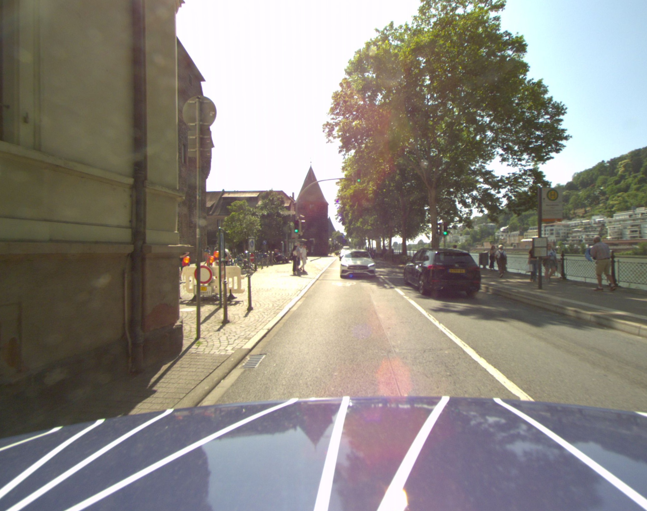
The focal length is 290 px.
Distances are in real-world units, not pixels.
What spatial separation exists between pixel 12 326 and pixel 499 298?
35.0 feet

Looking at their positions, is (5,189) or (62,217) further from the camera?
(62,217)

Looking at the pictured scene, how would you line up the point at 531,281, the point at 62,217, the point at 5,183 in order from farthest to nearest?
the point at 531,281 > the point at 62,217 > the point at 5,183

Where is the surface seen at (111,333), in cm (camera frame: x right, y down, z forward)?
(-238, 89, 360)

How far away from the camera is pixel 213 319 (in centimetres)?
748

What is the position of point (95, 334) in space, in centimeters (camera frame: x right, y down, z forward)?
(-243, 85, 341)

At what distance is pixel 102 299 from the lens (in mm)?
3505

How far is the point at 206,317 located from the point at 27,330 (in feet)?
16.1

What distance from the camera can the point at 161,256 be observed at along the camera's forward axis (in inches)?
166

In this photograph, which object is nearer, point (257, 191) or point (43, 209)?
point (43, 209)

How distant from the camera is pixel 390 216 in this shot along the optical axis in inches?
1781

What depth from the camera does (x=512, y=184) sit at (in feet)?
68.5

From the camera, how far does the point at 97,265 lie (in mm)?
3321

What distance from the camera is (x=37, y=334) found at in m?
2.90

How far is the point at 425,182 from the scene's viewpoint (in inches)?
857

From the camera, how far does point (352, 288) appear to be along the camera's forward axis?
12.2 metres

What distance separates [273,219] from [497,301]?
22.4m

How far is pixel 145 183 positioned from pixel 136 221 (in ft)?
1.66

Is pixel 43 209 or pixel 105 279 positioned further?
pixel 105 279

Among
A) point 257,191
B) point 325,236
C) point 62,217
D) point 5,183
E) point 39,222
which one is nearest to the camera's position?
point 5,183

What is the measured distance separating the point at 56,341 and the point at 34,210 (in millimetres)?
1234

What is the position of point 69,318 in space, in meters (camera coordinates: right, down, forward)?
(-2.49, 0.62, 3.16)

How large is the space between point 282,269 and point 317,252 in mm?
43383
